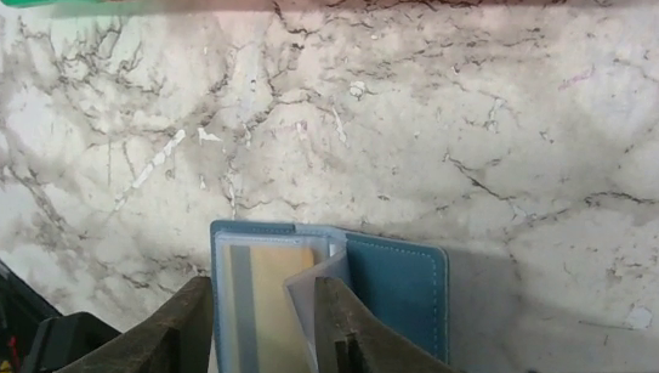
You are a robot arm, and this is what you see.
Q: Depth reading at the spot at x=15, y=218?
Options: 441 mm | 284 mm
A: 441 mm
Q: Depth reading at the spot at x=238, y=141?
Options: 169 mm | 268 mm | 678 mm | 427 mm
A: 268 mm
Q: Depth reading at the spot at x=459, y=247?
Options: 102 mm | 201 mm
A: 201 mm
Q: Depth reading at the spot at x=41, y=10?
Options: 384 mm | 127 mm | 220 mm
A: 384 mm
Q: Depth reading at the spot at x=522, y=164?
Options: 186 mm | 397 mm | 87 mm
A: 186 mm
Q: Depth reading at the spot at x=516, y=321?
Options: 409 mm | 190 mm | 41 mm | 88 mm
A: 190 mm
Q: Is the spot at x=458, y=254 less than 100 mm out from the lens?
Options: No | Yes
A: No
